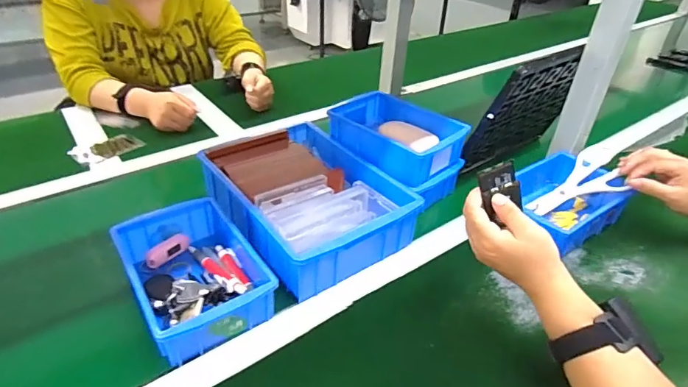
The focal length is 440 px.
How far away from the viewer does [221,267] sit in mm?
558

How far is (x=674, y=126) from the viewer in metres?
0.990

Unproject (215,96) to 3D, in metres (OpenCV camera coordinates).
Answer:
(-0.299, -0.227, 1.026)

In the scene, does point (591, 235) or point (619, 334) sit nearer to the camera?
point (619, 334)

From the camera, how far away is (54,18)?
904 mm

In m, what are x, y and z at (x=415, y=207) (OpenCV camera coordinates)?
(0.093, 0.018, 0.573)

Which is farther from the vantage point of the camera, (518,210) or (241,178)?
(241,178)

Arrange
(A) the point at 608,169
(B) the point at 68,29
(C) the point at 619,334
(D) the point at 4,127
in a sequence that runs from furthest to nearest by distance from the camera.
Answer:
(B) the point at 68,29 → (D) the point at 4,127 → (A) the point at 608,169 → (C) the point at 619,334

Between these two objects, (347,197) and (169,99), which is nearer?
(347,197)

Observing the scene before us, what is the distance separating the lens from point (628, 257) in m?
0.628

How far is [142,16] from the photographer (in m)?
1.023

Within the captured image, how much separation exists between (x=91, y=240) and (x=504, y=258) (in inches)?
20.28

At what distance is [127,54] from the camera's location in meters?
1.020

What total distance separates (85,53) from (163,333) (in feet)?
2.453

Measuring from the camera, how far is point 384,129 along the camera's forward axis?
73.5cm

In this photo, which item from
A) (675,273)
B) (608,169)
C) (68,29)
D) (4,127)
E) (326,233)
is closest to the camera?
(326,233)

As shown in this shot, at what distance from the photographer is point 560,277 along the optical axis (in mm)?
424

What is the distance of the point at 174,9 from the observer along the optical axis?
1.059 m

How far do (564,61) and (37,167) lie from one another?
2.828ft

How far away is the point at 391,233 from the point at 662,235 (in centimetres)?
42.8

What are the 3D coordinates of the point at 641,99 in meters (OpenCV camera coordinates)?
(1.536, -0.484, 2.277)

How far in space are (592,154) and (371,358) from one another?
0.737 m

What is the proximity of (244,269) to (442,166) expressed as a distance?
329 millimetres
